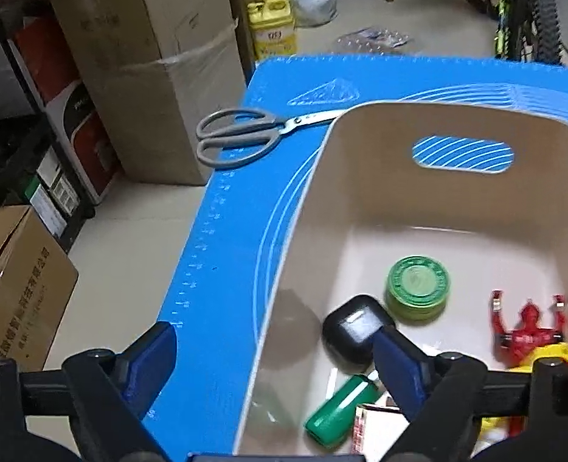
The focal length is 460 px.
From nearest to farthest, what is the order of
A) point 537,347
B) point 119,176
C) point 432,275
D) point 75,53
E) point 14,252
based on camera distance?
point 537,347
point 432,275
point 14,252
point 75,53
point 119,176

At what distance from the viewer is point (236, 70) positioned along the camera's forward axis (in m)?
1.212

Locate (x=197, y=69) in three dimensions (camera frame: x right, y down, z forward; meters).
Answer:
(-0.203, -0.379, 1.007)

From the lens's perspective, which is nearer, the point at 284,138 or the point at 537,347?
the point at 537,347

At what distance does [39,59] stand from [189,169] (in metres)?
0.462

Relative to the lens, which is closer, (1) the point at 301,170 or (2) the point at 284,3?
(1) the point at 301,170

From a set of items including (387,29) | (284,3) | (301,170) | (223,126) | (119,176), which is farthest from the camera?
(387,29)

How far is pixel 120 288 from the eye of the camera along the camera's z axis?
96.4 cm

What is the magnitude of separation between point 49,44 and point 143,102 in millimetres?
271

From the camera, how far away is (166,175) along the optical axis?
1149mm

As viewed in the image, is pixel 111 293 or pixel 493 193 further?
pixel 111 293

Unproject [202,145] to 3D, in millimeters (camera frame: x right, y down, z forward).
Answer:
(-89, -94, 489)

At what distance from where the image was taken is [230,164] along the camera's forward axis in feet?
1.533

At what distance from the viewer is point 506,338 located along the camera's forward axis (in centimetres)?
28.6

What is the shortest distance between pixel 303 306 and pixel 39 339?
79.4 cm

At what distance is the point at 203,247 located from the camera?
1.329 ft

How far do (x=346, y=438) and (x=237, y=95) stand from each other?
1.108 metres

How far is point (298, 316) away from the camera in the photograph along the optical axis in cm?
26.3

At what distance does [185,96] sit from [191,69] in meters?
0.066

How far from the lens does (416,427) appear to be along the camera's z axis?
0.069 m

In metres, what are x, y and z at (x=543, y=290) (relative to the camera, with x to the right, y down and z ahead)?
(0.209, 0.048, 0.321)

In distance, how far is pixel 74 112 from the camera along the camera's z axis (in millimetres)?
1007

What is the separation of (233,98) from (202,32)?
24.4 cm
